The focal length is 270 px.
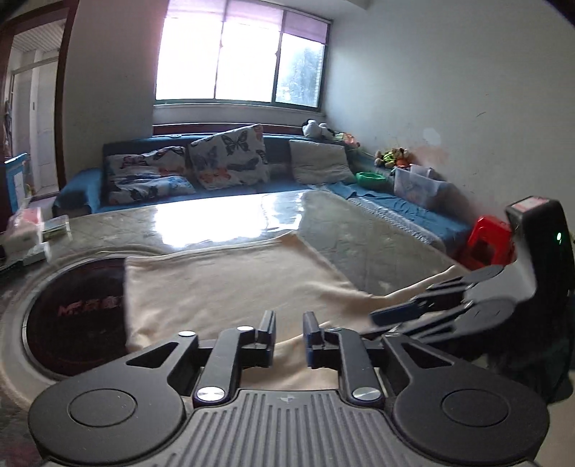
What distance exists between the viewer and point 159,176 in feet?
5.29

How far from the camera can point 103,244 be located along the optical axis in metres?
0.39

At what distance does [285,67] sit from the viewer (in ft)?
8.71

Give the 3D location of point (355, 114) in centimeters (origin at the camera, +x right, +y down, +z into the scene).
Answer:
(73.7, -153.0, 261.8)

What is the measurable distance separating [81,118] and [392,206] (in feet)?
8.03

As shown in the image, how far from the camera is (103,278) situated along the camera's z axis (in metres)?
0.31

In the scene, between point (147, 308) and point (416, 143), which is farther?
point (416, 143)

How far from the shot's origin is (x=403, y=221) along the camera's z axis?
5.216 feet

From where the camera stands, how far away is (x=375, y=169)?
233.0cm

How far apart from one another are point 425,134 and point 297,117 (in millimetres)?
1564

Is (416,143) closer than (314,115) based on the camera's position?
Yes

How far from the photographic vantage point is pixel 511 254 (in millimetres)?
1338

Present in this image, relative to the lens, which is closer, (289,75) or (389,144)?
(389,144)

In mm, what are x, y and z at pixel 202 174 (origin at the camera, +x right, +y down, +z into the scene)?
(-641, -579, 1845)

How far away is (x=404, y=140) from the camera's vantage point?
2176mm

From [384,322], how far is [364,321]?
0.04 m

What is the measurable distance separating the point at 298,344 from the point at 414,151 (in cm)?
240.7
